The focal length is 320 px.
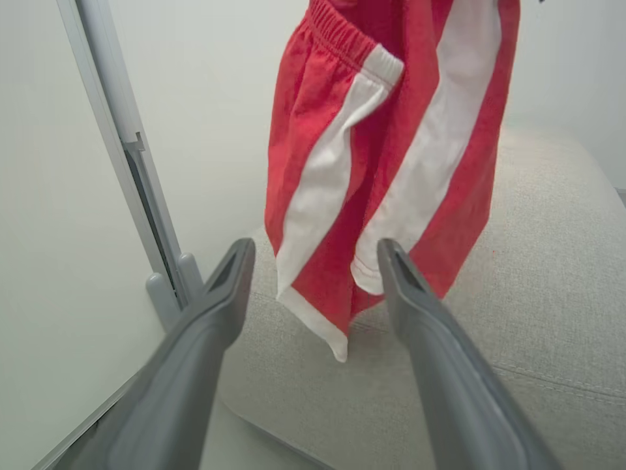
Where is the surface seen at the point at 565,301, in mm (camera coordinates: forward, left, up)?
(281, -232, -61)

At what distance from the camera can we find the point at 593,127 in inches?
39.60

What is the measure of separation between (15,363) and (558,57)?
5.033ft

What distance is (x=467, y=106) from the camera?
0.531ft

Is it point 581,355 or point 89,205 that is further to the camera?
point 89,205

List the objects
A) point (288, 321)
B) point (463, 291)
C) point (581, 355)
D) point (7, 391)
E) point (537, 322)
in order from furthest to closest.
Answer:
point (7, 391)
point (288, 321)
point (463, 291)
point (537, 322)
point (581, 355)

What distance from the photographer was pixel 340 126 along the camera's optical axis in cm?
15.4

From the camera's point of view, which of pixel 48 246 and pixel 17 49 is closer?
pixel 17 49

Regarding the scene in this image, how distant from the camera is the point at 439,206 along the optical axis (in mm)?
176

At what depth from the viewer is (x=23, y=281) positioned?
454 millimetres

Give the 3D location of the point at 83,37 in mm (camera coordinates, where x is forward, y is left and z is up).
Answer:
(474, 348, 300)

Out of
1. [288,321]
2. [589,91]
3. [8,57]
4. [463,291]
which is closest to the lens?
[463,291]

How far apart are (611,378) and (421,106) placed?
0.848 ft

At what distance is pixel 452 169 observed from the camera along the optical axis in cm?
17.0

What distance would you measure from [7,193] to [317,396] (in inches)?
18.83

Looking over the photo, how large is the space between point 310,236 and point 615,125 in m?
1.333

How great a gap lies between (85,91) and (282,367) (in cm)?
50.2

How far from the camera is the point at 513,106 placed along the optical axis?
1089 millimetres

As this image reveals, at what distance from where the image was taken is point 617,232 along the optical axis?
363 millimetres

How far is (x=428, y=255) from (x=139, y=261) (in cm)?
57.9

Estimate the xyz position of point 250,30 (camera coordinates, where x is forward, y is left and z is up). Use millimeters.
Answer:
(769, 153, 504)

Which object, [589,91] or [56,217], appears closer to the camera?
[56,217]

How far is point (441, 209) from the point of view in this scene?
0.177m
